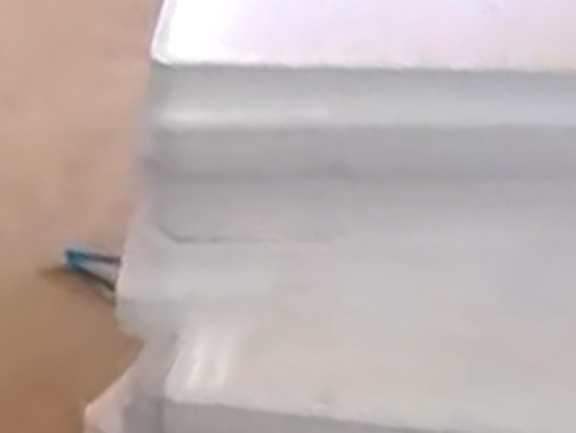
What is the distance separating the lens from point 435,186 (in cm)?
83.2

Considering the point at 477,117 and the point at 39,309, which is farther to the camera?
the point at 39,309

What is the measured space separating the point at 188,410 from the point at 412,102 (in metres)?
0.202

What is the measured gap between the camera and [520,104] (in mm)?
798

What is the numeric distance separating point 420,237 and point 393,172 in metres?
0.045

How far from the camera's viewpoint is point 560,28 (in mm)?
1012

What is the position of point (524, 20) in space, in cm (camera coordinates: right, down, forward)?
(15.4, -12.8, 101.0)

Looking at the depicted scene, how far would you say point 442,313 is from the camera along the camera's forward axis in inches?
34.26

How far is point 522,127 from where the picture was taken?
0.808 metres

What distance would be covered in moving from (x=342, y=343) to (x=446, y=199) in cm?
10.7

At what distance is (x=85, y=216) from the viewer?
1.777 m

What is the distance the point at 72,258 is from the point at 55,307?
0.057m

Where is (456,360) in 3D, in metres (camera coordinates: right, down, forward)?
(0.096, 0.082, 0.883)

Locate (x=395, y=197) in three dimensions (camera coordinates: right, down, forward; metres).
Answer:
(0.058, -0.010, 0.837)

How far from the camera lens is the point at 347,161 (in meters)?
0.821

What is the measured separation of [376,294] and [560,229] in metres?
0.108

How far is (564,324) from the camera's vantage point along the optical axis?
2.838ft

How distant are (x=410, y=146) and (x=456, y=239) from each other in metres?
0.066

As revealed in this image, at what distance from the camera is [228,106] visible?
0.812 meters
